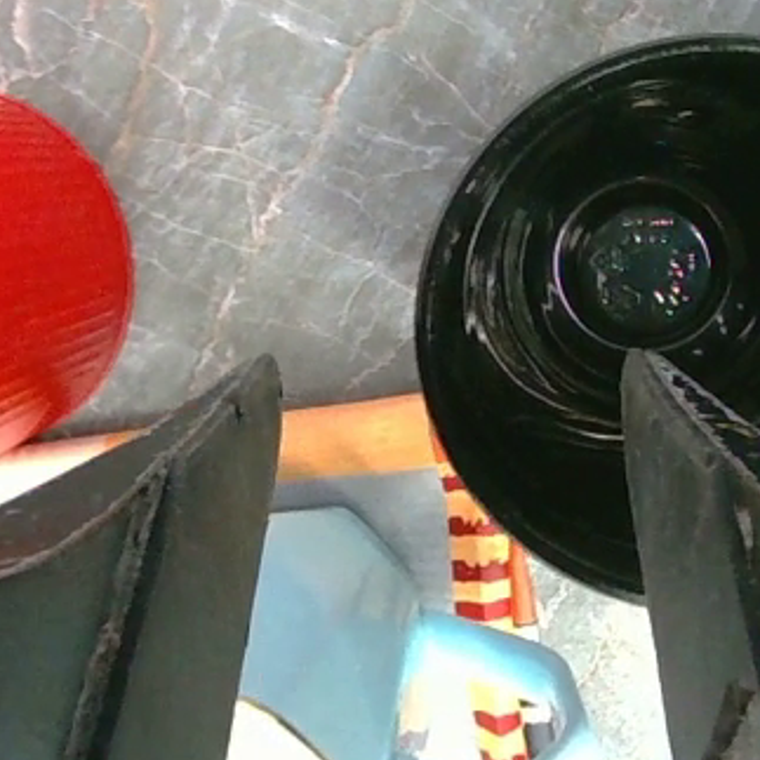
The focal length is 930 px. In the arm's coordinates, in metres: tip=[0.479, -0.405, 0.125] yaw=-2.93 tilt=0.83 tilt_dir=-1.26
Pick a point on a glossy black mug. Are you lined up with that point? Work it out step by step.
Glossy black mug: pixel (732, 205)
Spot straight below the gripper: (453, 373)
Offset right in the image ≈ 0.056 m
Offset up in the image ≈ 0.027 m
Image right, in the arm's axes = (cos(yaw), sin(yaw)) = (cos(-2.93), sin(-2.93)) = (-0.978, -0.210)
Image up, in the arm's axes = (-sin(yaw), cos(yaw)) = (0.210, -0.978)
Move = offset right · image right + offset up · image up = 0.056 · (-0.978, -0.210) + 0.027 · (0.210, -0.978) = (-0.049, -0.038) m
Goal = tip + move = (0.479, -0.405) + (-0.049, -0.038) = (0.430, -0.443) m
Distance to move = √((-0.049)² + (-0.038)²) = 0.062 m
Lined up (within 0.02 m)? 0.062 ≥ 0.02, so no
